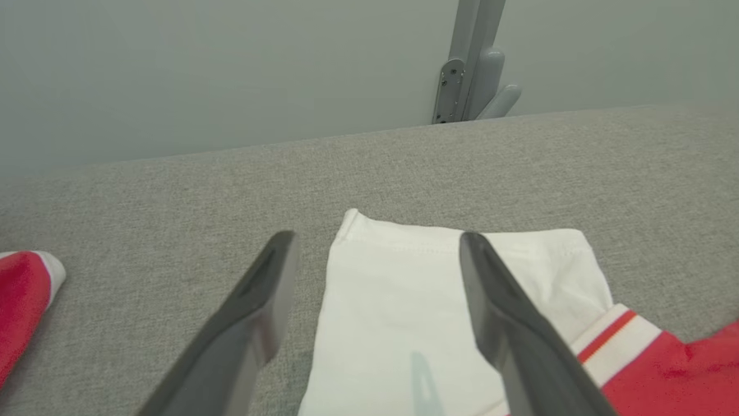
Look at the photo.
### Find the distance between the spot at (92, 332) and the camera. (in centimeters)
Somewhere near 16.8 centimeters.

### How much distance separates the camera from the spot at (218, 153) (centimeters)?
The depth is 26.1 centimeters.

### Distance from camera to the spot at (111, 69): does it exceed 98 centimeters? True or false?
false

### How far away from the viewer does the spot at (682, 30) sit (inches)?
The spot at (682, 30) sits about 24.2 inches away.

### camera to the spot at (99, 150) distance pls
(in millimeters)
543 millimeters, roughly.

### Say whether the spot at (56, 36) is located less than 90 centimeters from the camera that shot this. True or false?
true

